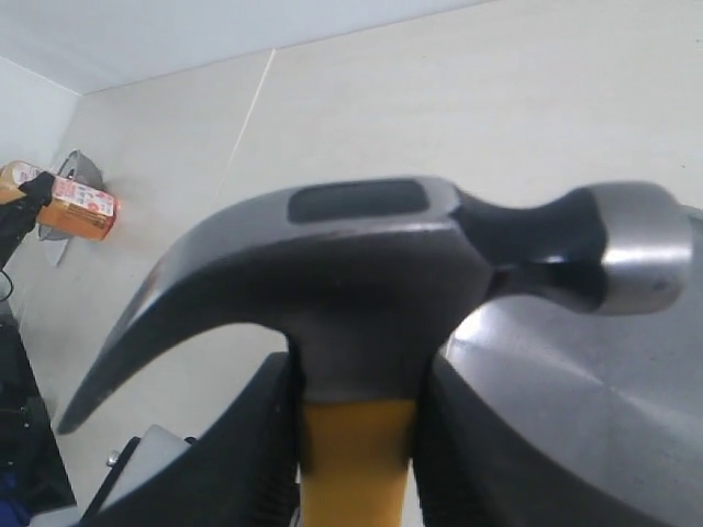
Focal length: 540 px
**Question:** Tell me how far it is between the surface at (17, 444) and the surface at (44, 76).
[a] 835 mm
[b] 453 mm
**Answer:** [a]

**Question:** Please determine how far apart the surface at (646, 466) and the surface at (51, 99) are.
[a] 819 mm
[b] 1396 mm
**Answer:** [b]

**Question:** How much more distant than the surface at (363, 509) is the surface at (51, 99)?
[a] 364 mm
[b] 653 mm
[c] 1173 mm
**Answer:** [c]

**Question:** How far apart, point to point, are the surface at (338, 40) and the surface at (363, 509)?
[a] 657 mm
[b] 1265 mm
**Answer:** [a]

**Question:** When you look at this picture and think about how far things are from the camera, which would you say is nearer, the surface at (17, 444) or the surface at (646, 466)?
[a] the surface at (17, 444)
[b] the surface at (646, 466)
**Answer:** [b]

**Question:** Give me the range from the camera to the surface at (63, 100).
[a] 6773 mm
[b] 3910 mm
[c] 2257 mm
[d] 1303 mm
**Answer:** [d]

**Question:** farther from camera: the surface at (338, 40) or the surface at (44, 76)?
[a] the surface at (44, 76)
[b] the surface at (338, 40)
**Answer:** [a]

